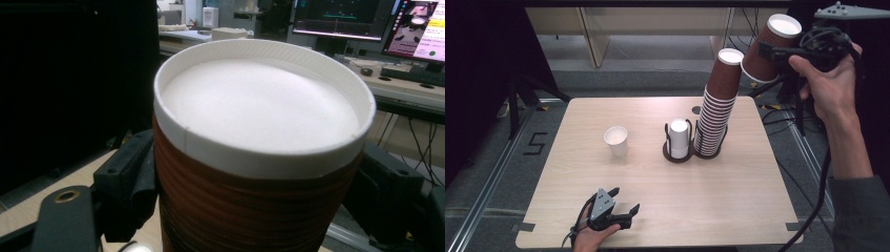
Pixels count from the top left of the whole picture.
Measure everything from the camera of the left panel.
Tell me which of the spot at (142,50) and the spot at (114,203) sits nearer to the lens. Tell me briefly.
The nearer one is the spot at (114,203).
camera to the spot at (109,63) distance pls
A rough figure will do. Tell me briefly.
Maybe 1.3 m.
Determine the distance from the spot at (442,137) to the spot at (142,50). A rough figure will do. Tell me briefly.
1.7 m or so.
